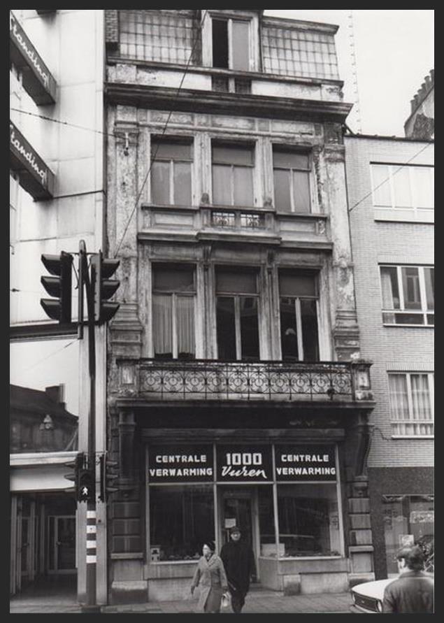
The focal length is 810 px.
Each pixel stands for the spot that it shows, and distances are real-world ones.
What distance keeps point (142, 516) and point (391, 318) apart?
8260 mm

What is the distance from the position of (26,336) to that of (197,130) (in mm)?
6987

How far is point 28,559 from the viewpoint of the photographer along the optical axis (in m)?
20.8

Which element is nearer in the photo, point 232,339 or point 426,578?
point 426,578

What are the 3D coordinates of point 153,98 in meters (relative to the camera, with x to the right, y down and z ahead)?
(-1.79, -5.57, 21.12)

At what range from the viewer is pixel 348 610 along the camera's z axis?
16172 mm

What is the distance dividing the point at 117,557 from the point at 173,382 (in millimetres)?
4119

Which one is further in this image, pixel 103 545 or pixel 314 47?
pixel 314 47

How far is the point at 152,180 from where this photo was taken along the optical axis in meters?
21.0

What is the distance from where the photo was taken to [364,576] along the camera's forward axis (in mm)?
19094

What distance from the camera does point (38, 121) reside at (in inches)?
833

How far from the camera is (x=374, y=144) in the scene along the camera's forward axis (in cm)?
2256

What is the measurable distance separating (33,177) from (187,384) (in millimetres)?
6209

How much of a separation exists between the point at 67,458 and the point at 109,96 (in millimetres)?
9273

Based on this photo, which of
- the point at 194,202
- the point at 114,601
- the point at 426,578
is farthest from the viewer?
the point at 194,202

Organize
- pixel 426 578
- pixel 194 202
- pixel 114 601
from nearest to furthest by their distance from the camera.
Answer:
pixel 426 578
pixel 114 601
pixel 194 202

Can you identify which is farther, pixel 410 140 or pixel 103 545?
pixel 410 140

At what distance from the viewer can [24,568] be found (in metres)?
20.4

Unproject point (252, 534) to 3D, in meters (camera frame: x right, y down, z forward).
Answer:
(0.72, 5.35, 19.39)

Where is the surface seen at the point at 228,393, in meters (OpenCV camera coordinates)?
(0.15, 1.94, 19.16)

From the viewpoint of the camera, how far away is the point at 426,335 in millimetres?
21469

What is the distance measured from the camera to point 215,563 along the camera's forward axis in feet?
48.1

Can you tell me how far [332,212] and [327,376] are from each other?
459 cm
